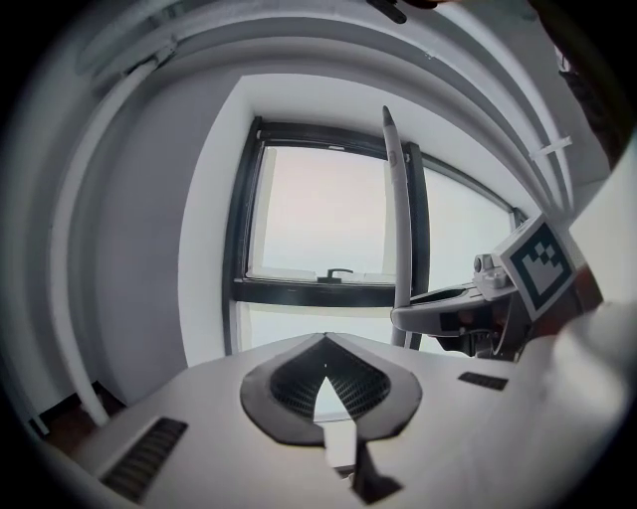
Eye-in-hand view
Q: From this vantage point, how far off is the spot at pixel [272, 269]?
A: 70.0 centimeters
Q: Give me the range from the camera to the spot at pixel [276, 292].
A: 62.6 centimeters
Q: How much distance lies between the spot at pixel [237, 270] and the spot at pixel [384, 275], point to point?
A: 71.9 centimeters
Q: Work out which of the spot at pixel [319, 273] and the spot at pixel [237, 270] is closer to the camera.
A: the spot at pixel [237, 270]
Q: distance from camera to the spot at pixel [308, 257]?
A: 72.0 centimeters
Q: Give me the depth of the spot at pixel [367, 193].
A: 76.3 centimeters
Q: What's the camera depth reading for the spot at pixel [384, 275]?
A: 76.2 centimeters
Q: How far would I have to move to get from the spot at pixel [272, 269] to the spot at pixel [367, 193] in a straight line?
A: 64.1 centimeters
